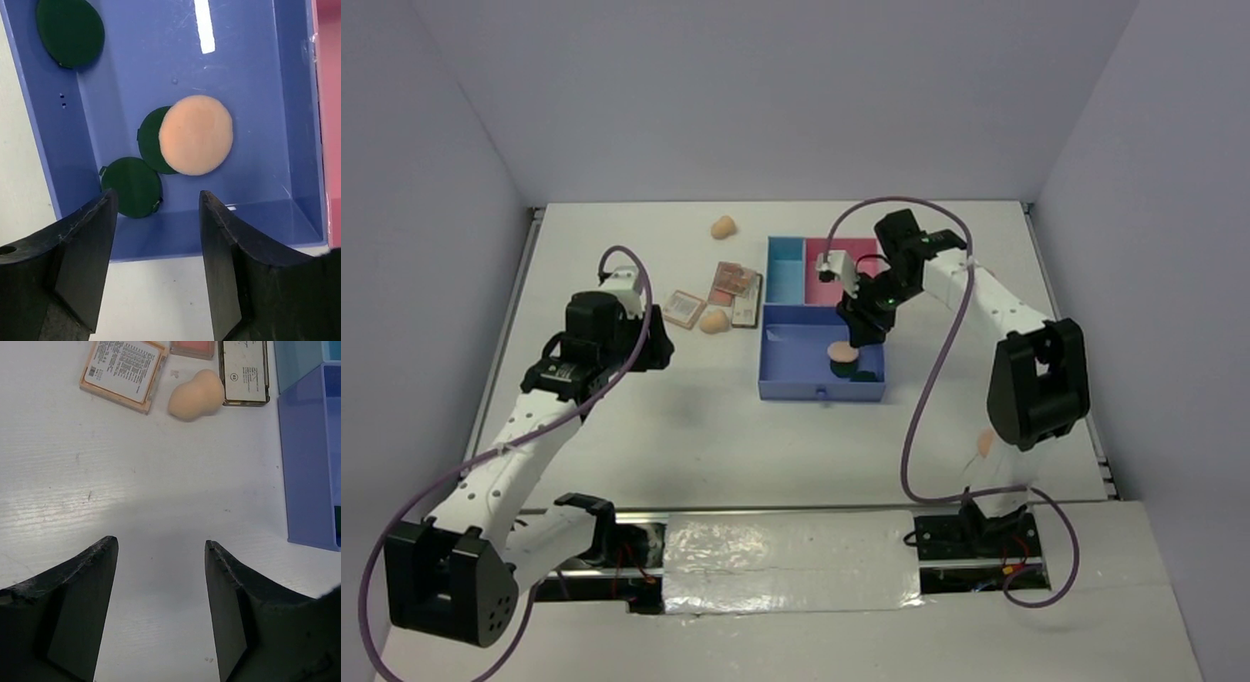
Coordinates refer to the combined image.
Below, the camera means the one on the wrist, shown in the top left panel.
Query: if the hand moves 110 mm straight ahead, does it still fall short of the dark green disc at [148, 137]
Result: no
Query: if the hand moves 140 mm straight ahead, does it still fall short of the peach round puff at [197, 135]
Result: no
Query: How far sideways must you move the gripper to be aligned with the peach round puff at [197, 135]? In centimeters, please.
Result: Taken left-right from the claw, the peach round puff at [197, 135] is located 2.6 cm to the right.
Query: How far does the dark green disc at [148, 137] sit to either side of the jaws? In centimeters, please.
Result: Compared with the fingertips, the dark green disc at [148, 137] sits off to the side by 1.1 cm to the left.
